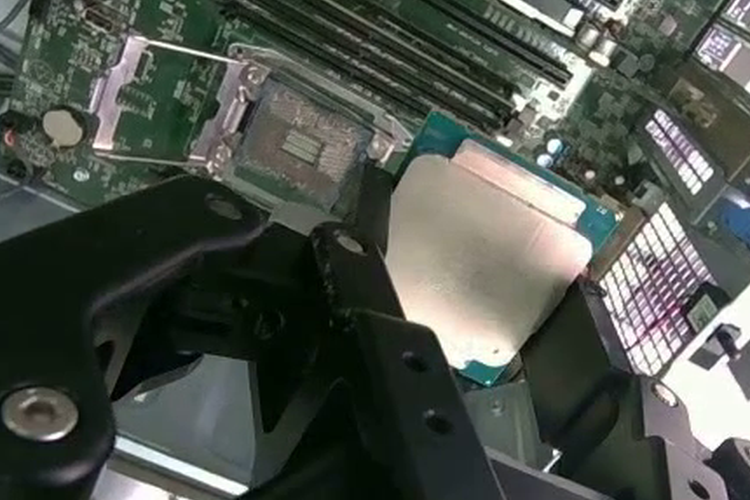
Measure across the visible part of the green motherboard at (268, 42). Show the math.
Actual span ≈ 32.5 cm
Endpoints: (27, 42), (693, 42)
Span in the image = 693 - 27 = 666 px
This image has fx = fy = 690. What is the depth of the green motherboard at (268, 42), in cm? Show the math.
Depth = focal length × actual span / span in the image = 690 × 32.5 / 666 = 33.7 cm
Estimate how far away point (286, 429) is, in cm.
10.1
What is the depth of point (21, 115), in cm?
35.7
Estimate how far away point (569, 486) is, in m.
0.09
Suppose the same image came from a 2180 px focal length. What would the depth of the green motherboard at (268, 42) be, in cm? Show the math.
Depth = focal length × actual span / span in the image = 2180 × 32.5 / 666 = 106.4 cm
